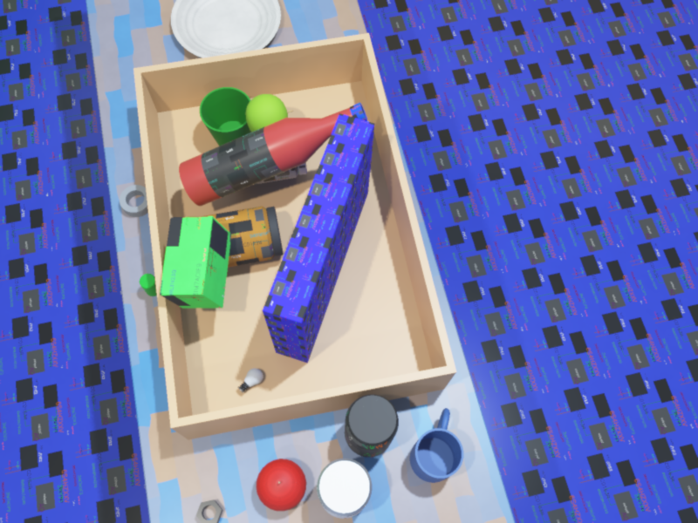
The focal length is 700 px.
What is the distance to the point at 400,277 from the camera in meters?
1.158

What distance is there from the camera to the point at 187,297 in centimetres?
98.6

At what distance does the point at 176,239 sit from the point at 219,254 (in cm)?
6.5

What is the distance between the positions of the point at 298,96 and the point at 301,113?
0.125 feet

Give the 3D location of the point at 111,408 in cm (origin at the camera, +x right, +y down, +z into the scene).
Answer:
(-62.4, 38.6, 183.5)

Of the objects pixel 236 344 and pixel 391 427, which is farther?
pixel 236 344

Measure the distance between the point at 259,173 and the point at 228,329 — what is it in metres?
0.255

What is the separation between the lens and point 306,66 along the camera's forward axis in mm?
1231

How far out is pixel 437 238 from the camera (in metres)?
2.031

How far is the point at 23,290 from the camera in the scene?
1951mm

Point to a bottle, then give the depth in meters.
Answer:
(257, 155), 1.065 meters

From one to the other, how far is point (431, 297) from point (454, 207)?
1.085 m

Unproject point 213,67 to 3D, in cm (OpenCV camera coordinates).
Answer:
(-23.0, -32.9, 118.4)

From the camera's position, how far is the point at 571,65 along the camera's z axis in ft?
7.435

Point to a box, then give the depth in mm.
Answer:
[320, 240], 941 mm

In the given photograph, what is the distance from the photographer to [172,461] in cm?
104.6

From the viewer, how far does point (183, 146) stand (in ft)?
4.079

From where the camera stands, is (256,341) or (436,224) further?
(436,224)

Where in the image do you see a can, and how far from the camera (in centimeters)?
[344,488], 93.1 centimeters

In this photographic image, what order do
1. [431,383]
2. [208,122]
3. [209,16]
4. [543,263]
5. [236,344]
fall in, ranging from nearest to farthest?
1. [431,383]
2. [236,344]
3. [208,122]
4. [209,16]
5. [543,263]
